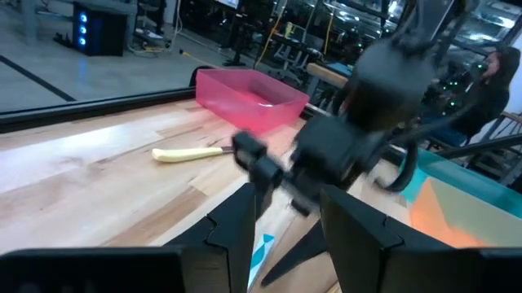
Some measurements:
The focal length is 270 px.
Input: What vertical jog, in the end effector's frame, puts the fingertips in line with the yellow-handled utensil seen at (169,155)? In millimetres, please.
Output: down by 74 mm
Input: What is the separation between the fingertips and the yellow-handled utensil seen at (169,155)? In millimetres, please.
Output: 281 mm
